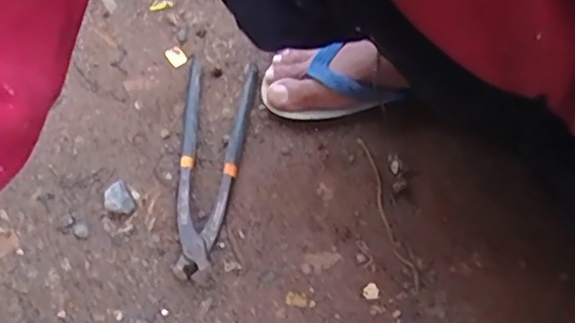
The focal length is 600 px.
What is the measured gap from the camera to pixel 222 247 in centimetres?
53.3

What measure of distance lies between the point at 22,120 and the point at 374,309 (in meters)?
0.340

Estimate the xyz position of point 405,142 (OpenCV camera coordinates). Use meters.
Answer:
(0.109, -0.017, 0.557)

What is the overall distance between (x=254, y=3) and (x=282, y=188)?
29.8 cm

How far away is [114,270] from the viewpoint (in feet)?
1.738

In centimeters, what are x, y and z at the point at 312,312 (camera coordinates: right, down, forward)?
(2.1, 12.5, 50.0)

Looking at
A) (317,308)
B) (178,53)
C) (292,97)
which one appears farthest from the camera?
(178,53)

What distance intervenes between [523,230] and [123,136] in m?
0.376

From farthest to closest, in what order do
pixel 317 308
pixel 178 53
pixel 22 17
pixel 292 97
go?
pixel 178 53 → pixel 292 97 → pixel 317 308 → pixel 22 17

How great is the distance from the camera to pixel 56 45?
27.1cm

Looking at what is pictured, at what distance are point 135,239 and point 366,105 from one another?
244mm

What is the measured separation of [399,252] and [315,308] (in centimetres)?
8.6

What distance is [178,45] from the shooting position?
622 millimetres

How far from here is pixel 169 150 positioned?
0.575 meters

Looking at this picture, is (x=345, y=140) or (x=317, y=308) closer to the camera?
(x=317, y=308)

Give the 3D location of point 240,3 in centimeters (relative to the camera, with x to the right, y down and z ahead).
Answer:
(-2.1, -7.2, 27.3)

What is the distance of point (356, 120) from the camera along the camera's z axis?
1.886ft

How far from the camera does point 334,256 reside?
524mm

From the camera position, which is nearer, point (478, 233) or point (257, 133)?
point (478, 233)

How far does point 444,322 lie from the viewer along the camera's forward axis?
1.625ft

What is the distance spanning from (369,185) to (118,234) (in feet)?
0.758

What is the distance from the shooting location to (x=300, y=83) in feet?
1.831

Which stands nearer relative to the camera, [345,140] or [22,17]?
[22,17]
